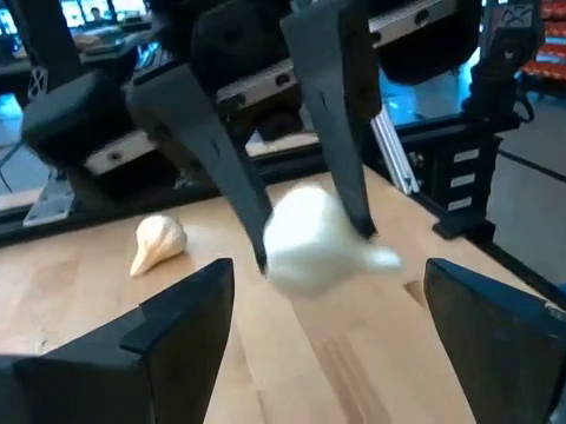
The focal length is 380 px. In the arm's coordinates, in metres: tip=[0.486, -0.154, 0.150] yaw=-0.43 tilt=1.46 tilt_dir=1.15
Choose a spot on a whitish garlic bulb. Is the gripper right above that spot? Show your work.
Whitish garlic bulb: pixel (160, 234)
Going straight down, the gripper lands at: (332, 282)
Error right in the image ≈ -0.155 m
Error up in the image ≈ 0.232 m
Image right, in the arm's axes = (cos(yaw), sin(yaw)) = (cos(-0.43), sin(-0.43)) = (0.909, -0.417)
Image up, in the arm's axes = (-sin(yaw), cos(yaw)) = (0.417, 0.909)
Move = error right × image right + error up × image up = -0.155 × (0.909, -0.417) + 0.232 × (0.417, 0.909) = (-0.044, 0.276) m
New position = tip + move = (0.486, -0.154) + (-0.044, 0.276) = (0.442, 0.122) m
Distance to move = √((-0.044)² + 0.276²) = 0.279 m
Lined up (within 0.02 m)? 0.279 ≥ 0.02, so no
